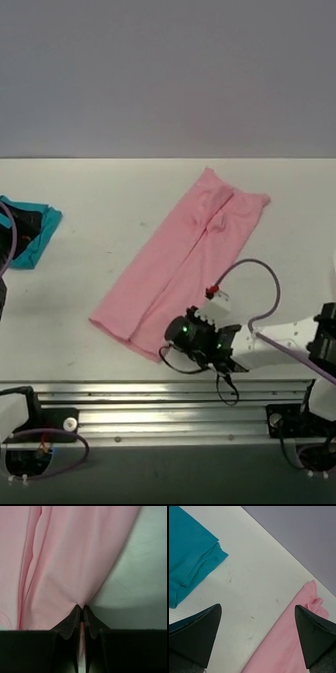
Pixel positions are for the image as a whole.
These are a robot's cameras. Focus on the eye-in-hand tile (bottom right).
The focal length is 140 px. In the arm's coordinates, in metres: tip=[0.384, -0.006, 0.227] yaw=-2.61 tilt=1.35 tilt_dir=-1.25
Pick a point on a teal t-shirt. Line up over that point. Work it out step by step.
Teal t-shirt: at (180, 558)
Spot straight below the gripper: (196, 624)
Gap right in the picture ≈ -0.063 m
Gap up in the picture ≈ 0.131 m
Picture right, in the arm's axes = (cos(yaw), sin(yaw)) = (cos(-2.61), sin(-2.61)) = (-0.862, -0.507)
Picture up, in the arm's axes = (-sin(yaw), cos(yaw)) = (0.507, -0.862)
Move = gap right × picture right + gap up × picture up = -0.063 × (-0.862, -0.507) + 0.131 × (0.507, -0.862) = (0.121, -0.081) m
Target = tip + move = (0.384, -0.006) + (0.121, -0.081) = (0.505, -0.087) m
Distance to move = √(0.121² + (-0.081)²) = 0.146 m
Lined up to begin with (within 0.02 m)? 0.146 ≥ 0.02, so no
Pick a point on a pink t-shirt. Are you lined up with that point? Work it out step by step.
Pink t-shirt: at (291, 645)
Spot straight below the gripper: (196, 624)
Gap right in the picture ≈ 0.332 m
Gap up in the picture ≈ -0.037 m
Picture right, in the arm's axes = (cos(yaw), sin(yaw)) = (cos(-2.61), sin(-2.61)) = (-0.862, -0.507)
Picture up, in the arm's axes = (-sin(yaw), cos(yaw)) = (0.507, -0.862)
Move = gap right × picture right + gap up × picture up = 0.332 × (-0.862, -0.507) + (-0.037) × (0.507, -0.862) = (-0.305, -0.136) m
Target = tip + move = (0.384, -0.006) + (-0.305, -0.136) = (0.079, -0.142) m
Distance to move = √((-0.305)² + (-0.136)²) = 0.334 m
Lined up (within 0.02 m)? 0.334 ≥ 0.02, so no
